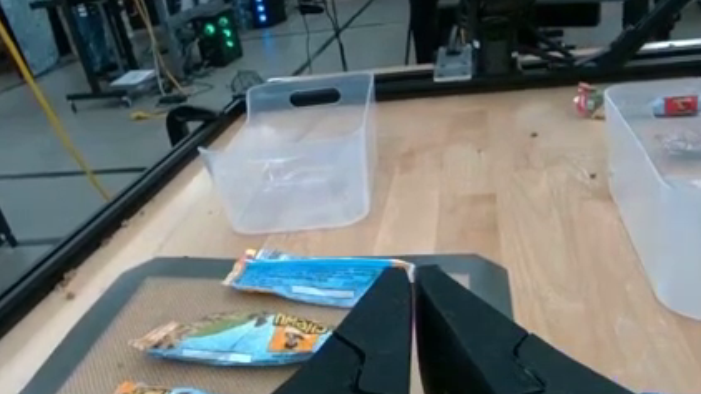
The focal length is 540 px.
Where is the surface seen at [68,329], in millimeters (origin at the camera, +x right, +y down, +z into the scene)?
(-205, 96, 392)

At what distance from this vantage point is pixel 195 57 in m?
4.630

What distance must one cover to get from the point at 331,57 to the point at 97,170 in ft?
5.212

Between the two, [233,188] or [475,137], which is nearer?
[233,188]

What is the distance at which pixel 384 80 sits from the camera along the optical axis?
763 mm

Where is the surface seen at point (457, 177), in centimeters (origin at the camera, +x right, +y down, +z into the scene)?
(10.1, -1.9, 50.7)

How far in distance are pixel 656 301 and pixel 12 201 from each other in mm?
3204

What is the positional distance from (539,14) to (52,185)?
9.362ft

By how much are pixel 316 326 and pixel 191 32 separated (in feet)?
15.231

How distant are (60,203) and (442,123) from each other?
265.8 cm

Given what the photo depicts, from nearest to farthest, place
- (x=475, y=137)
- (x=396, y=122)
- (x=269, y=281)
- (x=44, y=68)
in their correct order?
(x=269, y=281), (x=475, y=137), (x=396, y=122), (x=44, y=68)

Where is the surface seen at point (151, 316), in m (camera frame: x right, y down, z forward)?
(-0.143, 0.086, 0.389)

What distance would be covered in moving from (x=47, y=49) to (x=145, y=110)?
1.868m

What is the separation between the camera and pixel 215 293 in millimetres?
400

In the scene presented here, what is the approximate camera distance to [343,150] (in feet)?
1.450

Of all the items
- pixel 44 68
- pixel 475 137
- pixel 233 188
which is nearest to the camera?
pixel 233 188

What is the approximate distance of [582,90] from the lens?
62.1 cm

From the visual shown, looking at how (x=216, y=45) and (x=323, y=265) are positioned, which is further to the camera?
(x=216, y=45)

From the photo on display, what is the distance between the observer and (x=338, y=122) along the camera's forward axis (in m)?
0.624

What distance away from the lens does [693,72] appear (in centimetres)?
65.3

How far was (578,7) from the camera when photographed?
93.8cm

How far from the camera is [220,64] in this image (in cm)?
461.0

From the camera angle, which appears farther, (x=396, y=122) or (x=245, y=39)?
(x=245, y=39)
